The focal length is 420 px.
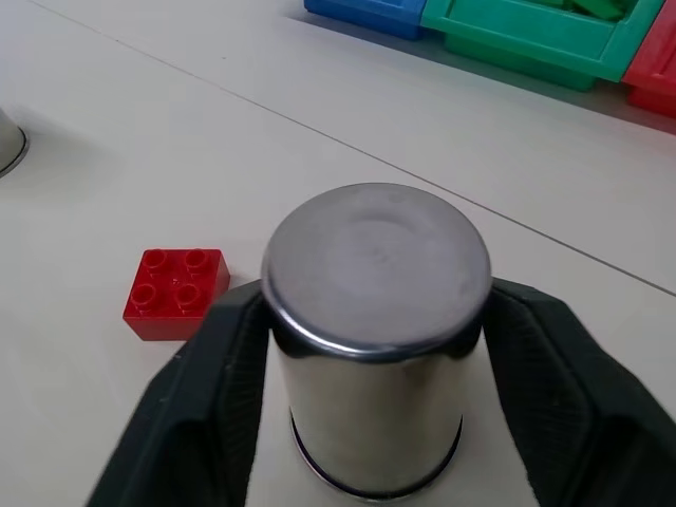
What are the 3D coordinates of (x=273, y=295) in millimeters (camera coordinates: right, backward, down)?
(-12, -82, 8)

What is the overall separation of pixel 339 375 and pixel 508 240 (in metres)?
0.14

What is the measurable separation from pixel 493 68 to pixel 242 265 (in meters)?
0.23

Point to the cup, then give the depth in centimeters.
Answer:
[376,338], 7.4 centimeters

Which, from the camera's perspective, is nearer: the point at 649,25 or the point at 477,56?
the point at 649,25

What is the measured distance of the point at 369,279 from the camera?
84 millimetres

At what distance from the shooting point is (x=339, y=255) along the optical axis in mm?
89

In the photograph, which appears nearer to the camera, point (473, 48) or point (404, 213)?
point (404, 213)

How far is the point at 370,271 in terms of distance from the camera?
0.09 metres

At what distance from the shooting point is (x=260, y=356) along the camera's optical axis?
0.276ft

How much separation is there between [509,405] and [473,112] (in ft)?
0.73

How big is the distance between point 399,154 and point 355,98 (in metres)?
0.06

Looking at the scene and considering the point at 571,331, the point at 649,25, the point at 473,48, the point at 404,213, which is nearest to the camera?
the point at 571,331

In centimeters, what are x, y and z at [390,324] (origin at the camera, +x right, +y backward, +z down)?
(1.1, -7.6, 1.3)

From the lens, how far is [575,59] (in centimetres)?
24.6

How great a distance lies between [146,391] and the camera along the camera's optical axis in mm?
64

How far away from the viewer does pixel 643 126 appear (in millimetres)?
251

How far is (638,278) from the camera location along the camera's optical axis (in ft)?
0.59
